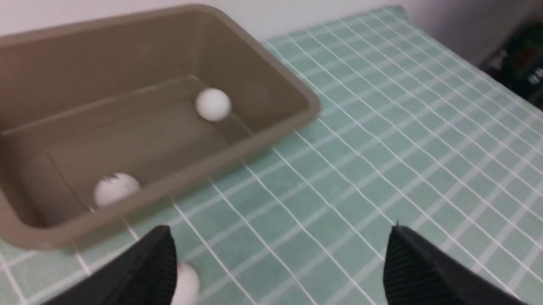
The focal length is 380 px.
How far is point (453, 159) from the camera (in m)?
0.542
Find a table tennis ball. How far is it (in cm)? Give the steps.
Pixel: (214, 105)
Opposite edges: (199, 94), (227, 115)
Size in pixels = √((227 - 199)² + (115 - 94)²) = 35 px
Real size ≈ 4.3 cm
Depth = focal length · real size / size in pixels = 380 · 4.3 / 35 = 46.7 cm
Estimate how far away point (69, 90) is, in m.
0.386
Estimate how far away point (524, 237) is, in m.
0.479
